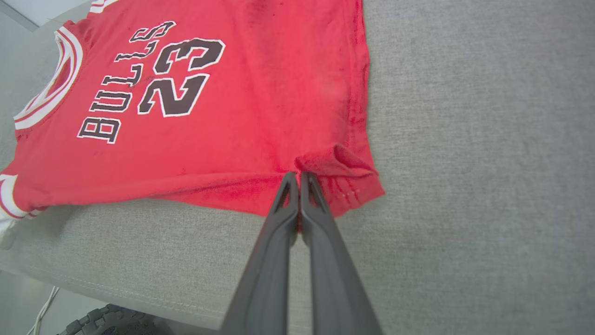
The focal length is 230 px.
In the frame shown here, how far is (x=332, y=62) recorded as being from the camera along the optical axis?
17.3cm

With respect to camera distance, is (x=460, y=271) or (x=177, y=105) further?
(x=177, y=105)

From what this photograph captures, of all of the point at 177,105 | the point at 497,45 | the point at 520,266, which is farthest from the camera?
the point at 177,105

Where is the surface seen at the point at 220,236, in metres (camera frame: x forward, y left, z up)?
(0.170, 0.057, -0.053)

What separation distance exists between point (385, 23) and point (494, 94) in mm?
98

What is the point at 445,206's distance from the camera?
0.136 metres

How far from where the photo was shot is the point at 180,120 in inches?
7.86

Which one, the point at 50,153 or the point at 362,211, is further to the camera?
the point at 50,153

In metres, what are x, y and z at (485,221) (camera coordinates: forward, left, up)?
(0.129, -0.111, -0.033)

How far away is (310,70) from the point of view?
173 mm

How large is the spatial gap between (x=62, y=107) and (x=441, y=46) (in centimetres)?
40.5

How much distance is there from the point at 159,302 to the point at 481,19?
1.093ft

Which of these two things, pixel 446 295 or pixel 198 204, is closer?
pixel 446 295

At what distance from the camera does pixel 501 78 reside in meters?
0.147

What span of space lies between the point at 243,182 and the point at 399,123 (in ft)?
0.379

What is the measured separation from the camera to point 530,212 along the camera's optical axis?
0.409ft

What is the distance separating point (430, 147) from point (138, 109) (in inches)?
10.12

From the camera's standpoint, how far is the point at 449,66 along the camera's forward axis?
158mm

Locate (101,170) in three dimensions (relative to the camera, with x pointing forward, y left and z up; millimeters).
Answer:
(209, 183, -4)

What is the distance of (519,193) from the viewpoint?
0.421ft

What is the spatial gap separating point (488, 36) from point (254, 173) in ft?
0.642

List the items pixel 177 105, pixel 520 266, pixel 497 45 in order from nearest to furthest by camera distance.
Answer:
1. pixel 520 266
2. pixel 497 45
3. pixel 177 105

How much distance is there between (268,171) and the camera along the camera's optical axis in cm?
16.0
